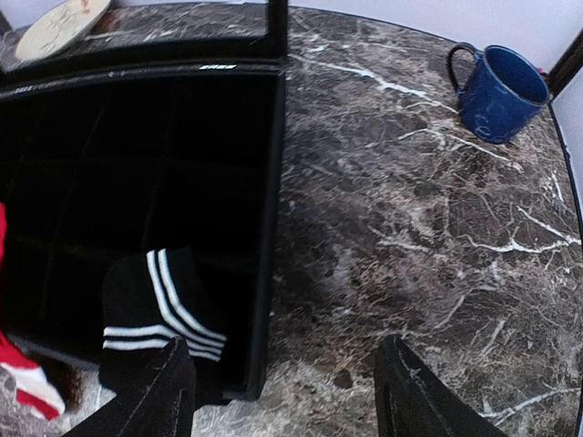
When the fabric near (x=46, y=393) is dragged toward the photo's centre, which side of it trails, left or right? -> Left
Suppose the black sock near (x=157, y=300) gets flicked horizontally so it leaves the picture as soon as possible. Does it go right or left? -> Left
